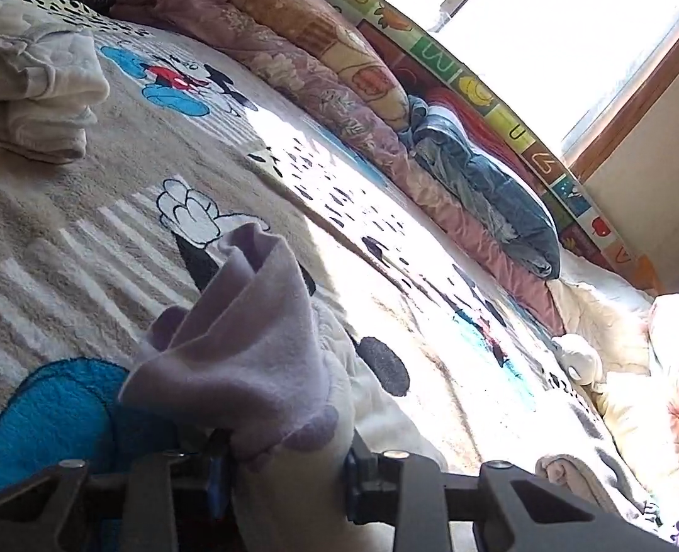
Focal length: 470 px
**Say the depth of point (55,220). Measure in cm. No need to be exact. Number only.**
22

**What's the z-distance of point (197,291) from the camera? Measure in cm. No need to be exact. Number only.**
26

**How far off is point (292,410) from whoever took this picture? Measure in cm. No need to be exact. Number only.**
13

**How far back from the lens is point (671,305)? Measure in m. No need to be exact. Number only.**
1.05

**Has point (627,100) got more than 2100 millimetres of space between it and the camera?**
no

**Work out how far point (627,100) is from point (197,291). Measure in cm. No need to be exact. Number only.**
174

